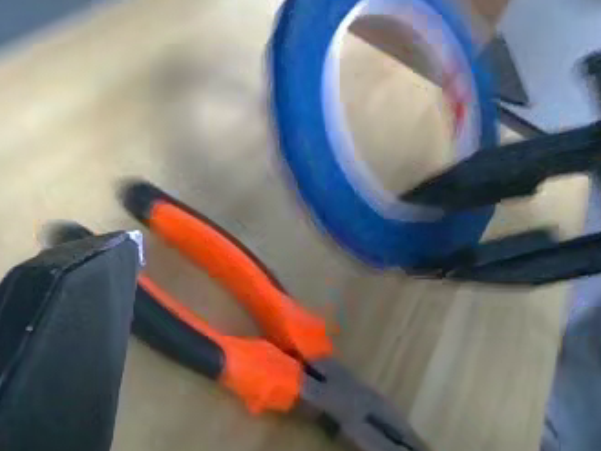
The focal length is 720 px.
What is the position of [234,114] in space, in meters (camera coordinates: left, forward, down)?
(0.034, 0.375, -0.058)

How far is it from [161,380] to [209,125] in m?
0.150

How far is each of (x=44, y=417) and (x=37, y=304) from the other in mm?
11

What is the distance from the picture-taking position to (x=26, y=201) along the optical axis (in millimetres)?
287

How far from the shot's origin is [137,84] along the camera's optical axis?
363 millimetres

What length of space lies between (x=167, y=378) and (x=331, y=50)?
0.415 ft

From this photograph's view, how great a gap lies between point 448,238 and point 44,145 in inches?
7.06

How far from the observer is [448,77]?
9.92 inches

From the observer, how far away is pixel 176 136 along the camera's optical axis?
1.136 feet

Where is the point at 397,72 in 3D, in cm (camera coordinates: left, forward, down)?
(-6.4, 47.0, -10.1)

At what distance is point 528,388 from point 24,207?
0.730 ft

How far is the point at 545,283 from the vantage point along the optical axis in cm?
21.8

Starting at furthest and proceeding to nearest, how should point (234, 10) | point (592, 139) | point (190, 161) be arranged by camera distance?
point (234, 10), point (190, 161), point (592, 139)

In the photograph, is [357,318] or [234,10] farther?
[234,10]

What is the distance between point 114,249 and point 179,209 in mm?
196

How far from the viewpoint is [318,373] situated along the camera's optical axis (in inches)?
10.33

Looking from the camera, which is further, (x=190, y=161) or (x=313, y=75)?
(x=190, y=161)

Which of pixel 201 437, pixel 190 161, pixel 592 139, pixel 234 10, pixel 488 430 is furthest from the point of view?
pixel 234 10

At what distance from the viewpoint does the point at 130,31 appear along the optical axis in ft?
1.288

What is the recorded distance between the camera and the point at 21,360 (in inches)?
2.70

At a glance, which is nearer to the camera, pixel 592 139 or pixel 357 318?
pixel 592 139

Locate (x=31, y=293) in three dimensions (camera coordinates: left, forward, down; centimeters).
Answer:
(2.8, 7.7, 0.7)

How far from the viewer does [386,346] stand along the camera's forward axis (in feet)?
0.987
